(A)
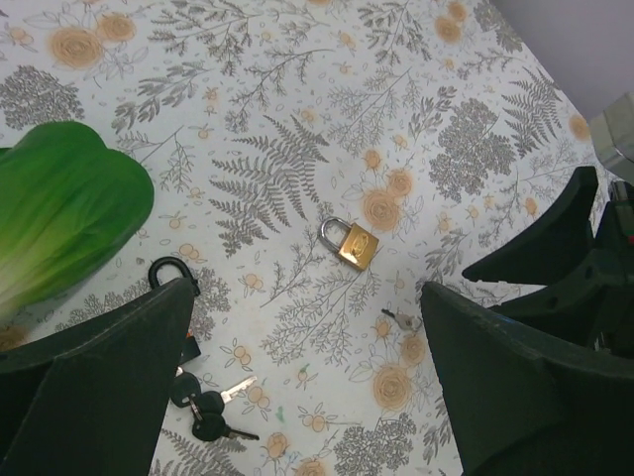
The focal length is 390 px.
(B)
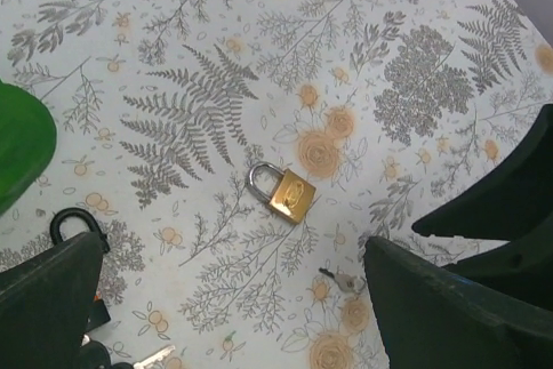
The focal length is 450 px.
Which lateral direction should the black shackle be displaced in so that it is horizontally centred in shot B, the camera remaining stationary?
right
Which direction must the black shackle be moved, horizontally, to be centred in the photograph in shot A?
right
